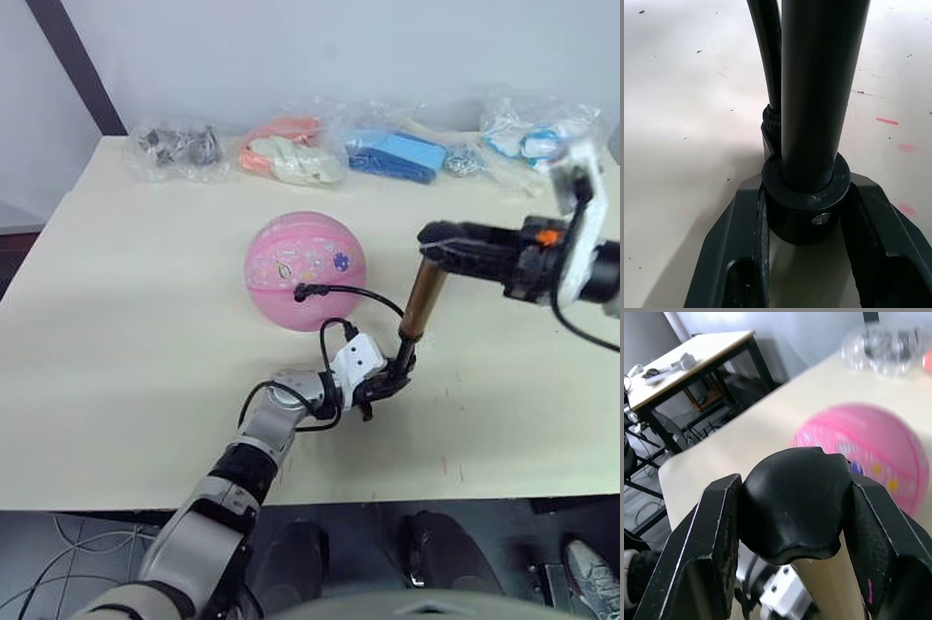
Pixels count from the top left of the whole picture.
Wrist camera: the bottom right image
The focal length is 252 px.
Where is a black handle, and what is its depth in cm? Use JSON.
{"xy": [793, 501], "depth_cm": 7.7}
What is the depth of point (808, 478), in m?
0.081
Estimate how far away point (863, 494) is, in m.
0.074
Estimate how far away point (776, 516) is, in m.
0.076
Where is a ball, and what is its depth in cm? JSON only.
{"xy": [871, 447], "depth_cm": 24.8}
